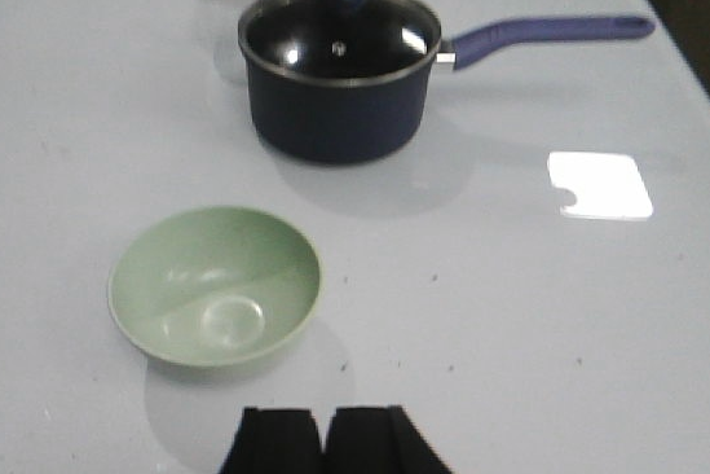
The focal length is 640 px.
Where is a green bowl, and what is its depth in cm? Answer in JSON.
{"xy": [219, 284], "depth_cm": 47.6}
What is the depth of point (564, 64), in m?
0.672
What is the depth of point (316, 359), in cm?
43.3
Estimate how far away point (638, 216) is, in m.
0.526
